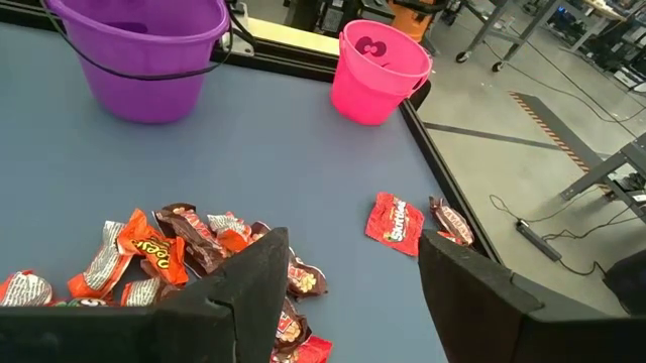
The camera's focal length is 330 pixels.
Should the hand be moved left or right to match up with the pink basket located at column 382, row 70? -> That's right.
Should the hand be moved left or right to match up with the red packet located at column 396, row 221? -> That's right.
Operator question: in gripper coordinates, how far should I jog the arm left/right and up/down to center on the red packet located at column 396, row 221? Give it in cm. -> It's 8.0 cm right and 13.7 cm down.
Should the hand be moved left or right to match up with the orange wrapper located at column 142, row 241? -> That's left.
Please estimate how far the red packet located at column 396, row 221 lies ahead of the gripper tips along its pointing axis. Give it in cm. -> About 28.1 cm, forward only.
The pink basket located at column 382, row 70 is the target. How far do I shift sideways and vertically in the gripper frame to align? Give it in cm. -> It's 6.8 cm right and 4.5 cm up.
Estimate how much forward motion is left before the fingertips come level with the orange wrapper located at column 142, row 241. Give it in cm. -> Approx. 14.0 cm.
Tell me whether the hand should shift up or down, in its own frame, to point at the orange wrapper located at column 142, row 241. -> Move the gripper down.
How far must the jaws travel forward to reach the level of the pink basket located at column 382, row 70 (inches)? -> That'd be 15.2 in.
